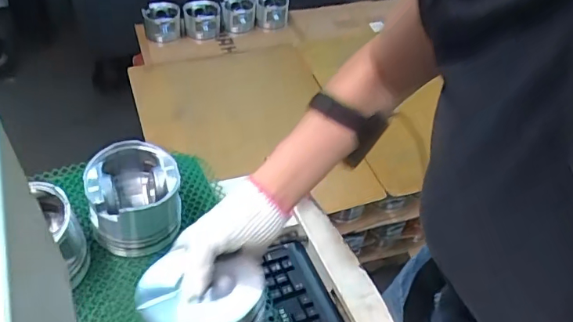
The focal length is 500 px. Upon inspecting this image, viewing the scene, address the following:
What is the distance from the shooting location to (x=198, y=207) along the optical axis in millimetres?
705

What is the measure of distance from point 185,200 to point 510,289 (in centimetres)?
50.3

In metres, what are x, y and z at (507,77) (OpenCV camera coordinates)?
(0.120, -0.046, 0.267)

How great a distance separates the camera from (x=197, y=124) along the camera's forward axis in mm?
1568

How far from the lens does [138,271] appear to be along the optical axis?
0.63 m

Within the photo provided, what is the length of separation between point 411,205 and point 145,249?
0.87 m

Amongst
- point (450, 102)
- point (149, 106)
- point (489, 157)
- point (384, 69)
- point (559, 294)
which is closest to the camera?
point (559, 294)

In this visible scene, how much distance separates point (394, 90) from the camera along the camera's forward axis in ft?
1.62

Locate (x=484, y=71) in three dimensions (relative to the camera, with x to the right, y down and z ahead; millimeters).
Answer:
(113, -51, 280)

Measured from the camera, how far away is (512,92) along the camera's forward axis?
265mm

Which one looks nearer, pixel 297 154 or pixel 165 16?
pixel 297 154

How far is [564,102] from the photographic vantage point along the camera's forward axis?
0.24 meters

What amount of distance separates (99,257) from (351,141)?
0.35 meters

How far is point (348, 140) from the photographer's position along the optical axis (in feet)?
1.66

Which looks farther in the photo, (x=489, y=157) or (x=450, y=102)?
(x=450, y=102)

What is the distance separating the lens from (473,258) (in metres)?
0.30

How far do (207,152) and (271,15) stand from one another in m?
0.53

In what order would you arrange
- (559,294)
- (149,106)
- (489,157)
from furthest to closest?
(149,106), (489,157), (559,294)

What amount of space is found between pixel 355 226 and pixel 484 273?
3.278 ft

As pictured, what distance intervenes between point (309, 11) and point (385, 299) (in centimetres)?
133.1

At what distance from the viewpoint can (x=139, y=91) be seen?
1.44m

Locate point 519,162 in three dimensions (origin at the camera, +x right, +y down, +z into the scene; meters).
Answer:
(0.125, 0.001, 0.264)

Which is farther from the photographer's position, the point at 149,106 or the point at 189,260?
the point at 149,106
